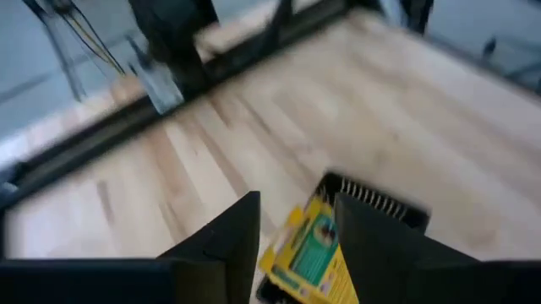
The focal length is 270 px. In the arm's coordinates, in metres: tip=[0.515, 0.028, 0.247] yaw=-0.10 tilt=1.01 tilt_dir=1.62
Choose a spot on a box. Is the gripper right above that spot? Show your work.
Box: pixel (313, 248)
Where the gripper would land: (333, 290)
Offset right in the picture ≈ -0.014 m
Offset up in the picture ≈ 0.036 m
Picture right, in the arm's axes = (cos(yaw), sin(yaw)) = (cos(-0.10), sin(-0.10)) = (0.995, -0.100)
Picture up, in the arm's axes = (-sin(yaw), cos(yaw)) = (0.100, 0.995)
Move = offset right · picture right + offset up · picture up = -0.014 · (0.995, -0.100) + 0.036 · (0.100, 0.995) = (-0.010, 0.037) m
New position = tip + move = (0.515, 0.028) + (-0.010, 0.037) = (0.505, 0.065) m
Distance to move = √((-0.010)² + 0.037²) = 0.038 m
Lined up (within 0.02 m)? 0.038 ≥ 0.02, so no
